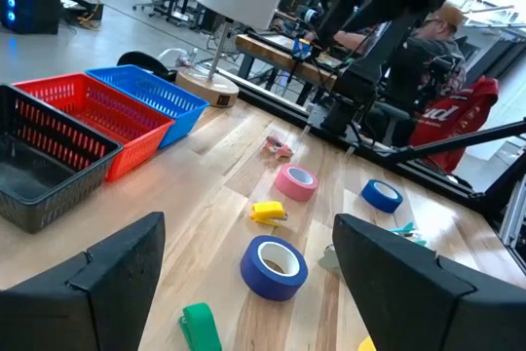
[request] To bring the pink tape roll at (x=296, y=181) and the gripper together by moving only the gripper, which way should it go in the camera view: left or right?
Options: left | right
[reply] right
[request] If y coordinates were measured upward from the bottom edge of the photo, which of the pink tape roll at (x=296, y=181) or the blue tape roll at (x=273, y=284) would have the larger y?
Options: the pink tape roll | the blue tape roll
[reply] the pink tape roll
